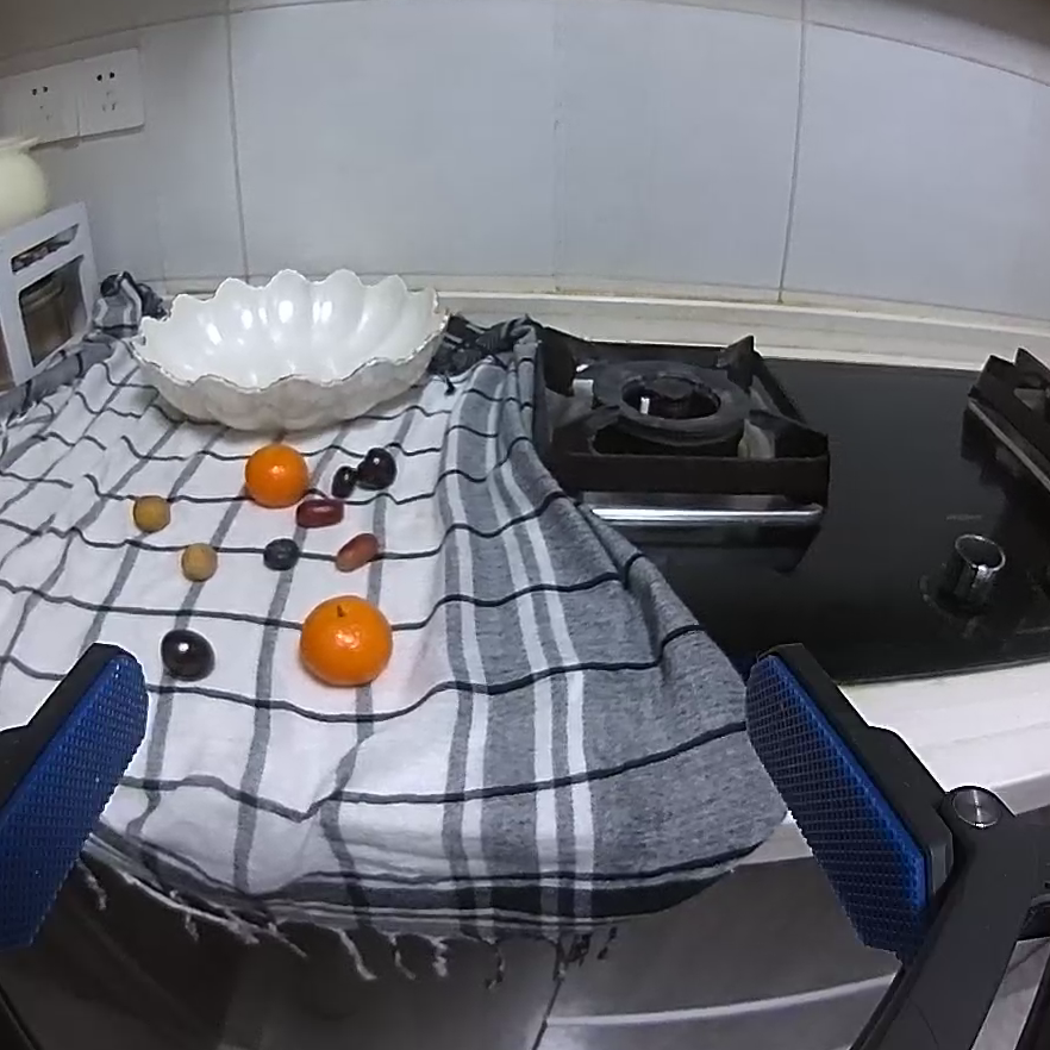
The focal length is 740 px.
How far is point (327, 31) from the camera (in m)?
0.656
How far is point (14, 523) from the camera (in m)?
0.472
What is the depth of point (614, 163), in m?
0.697
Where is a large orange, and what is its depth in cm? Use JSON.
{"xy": [347, 633], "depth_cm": 34.5}
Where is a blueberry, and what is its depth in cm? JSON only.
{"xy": [187, 655], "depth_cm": 34.7}
